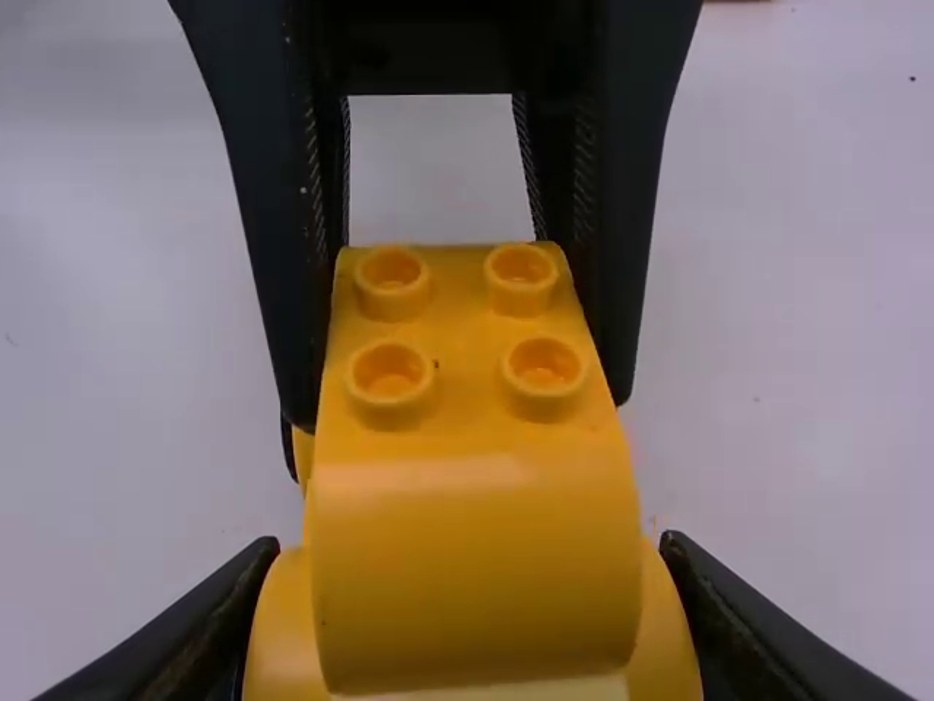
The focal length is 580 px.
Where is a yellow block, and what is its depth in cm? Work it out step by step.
Position in the image: (472, 517)
Edges: (313, 473), (629, 459)
Apparent size = sqrt((629 - 313)**2 + (473 - 459)**2) = 316 px
True size ~ 3.3 cm
Distance from the camera = focal length * true size / apparent size = 580 * 3.3 / 316 = 6.1 cm
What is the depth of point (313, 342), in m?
0.067
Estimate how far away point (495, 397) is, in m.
0.064
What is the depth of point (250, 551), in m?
0.085
